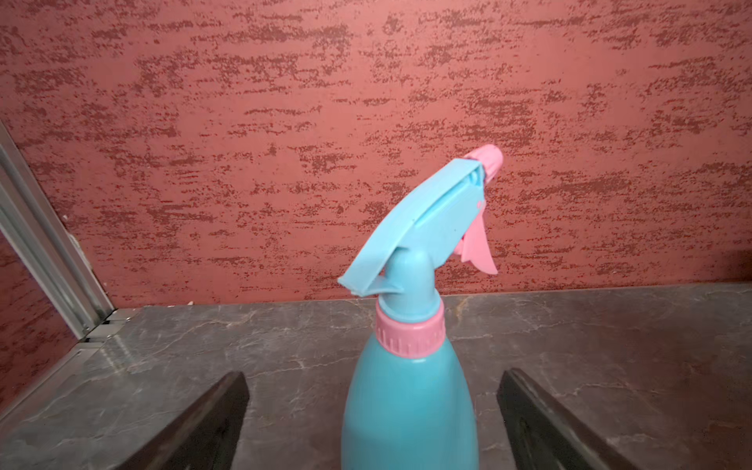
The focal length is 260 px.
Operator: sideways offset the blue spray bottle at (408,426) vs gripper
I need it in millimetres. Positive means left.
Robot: -15
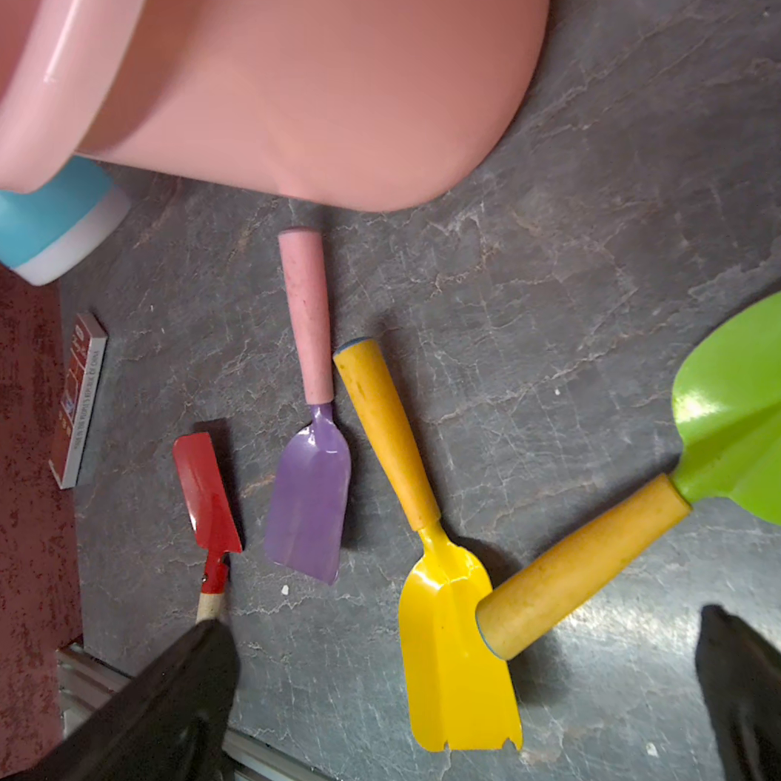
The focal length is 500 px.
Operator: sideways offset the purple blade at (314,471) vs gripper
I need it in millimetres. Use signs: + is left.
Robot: 100
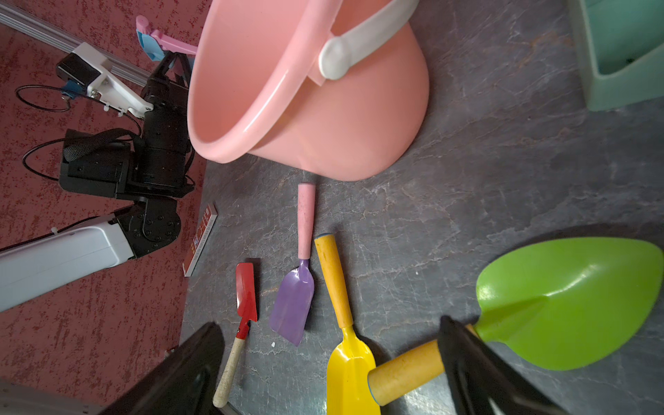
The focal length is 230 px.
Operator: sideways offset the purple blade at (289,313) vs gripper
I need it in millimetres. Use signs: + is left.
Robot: 57
